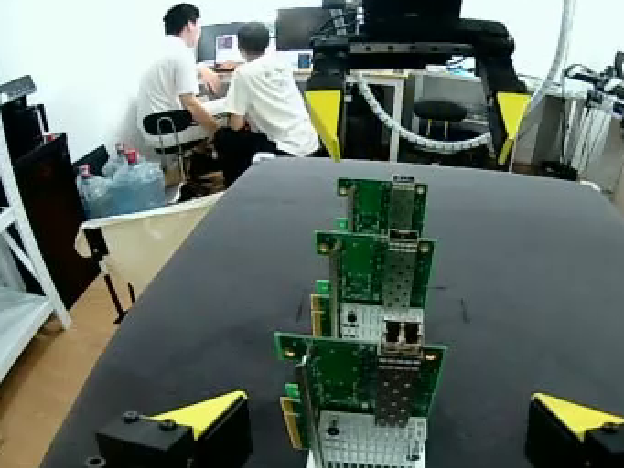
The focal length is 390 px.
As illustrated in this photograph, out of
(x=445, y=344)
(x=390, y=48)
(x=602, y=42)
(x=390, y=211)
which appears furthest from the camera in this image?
(x=602, y=42)

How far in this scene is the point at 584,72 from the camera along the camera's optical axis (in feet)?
6.056

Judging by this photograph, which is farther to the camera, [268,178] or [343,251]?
[268,178]

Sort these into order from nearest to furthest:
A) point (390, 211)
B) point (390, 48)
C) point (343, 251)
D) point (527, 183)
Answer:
point (343, 251), point (390, 48), point (390, 211), point (527, 183)

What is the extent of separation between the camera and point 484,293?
38.0cm

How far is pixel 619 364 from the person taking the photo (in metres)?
0.266

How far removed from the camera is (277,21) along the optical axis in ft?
8.196

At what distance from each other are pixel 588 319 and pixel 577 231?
20.9 cm

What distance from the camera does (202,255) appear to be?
471mm

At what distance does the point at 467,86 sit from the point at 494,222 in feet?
7.672

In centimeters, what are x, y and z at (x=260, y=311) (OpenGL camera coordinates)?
(-5.3, -7.6, -37.9)

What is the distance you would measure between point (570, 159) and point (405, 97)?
4.075 ft

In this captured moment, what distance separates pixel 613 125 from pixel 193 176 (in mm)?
2815

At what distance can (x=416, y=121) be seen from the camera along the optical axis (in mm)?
2416

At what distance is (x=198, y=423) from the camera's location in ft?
0.269

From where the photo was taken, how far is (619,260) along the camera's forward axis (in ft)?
1.337

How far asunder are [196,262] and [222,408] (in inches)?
15.11

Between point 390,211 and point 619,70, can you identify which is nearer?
point 390,211

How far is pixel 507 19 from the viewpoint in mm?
2297

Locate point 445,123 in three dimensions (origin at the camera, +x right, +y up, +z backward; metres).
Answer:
(0.802, 0.699, -2.212)

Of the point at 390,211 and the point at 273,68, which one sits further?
the point at 273,68

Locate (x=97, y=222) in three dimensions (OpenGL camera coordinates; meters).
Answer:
(-0.523, 0.036, -0.830)

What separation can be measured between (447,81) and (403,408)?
8.953 ft
